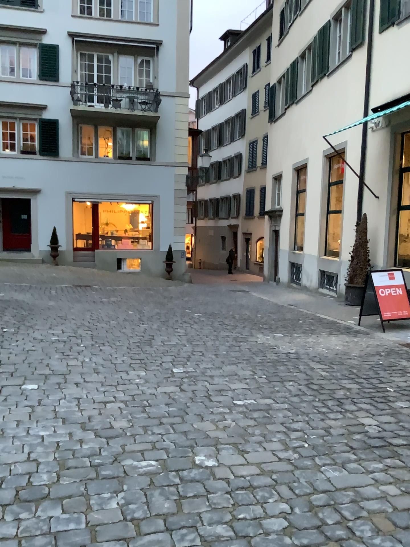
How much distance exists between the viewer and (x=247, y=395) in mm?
3820

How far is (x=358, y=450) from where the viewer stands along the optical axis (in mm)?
2865

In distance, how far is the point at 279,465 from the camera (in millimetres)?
2623

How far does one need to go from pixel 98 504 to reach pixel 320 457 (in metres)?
1.35

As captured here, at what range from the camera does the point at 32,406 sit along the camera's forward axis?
3262 millimetres

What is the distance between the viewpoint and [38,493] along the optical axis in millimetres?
2211

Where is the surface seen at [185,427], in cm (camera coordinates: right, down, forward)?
(-12, 108, 309)

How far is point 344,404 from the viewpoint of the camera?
3705mm

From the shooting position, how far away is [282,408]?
3555 mm

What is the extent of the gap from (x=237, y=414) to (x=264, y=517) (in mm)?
1241

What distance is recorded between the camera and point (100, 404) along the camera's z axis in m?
3.40

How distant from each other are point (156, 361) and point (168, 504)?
2.54 metres

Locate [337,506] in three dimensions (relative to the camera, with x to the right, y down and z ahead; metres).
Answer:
(0.66, 1.18, 2.26)

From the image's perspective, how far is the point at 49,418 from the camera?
3.06m

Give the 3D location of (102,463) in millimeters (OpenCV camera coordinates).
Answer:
(-563, 1085, 2521)
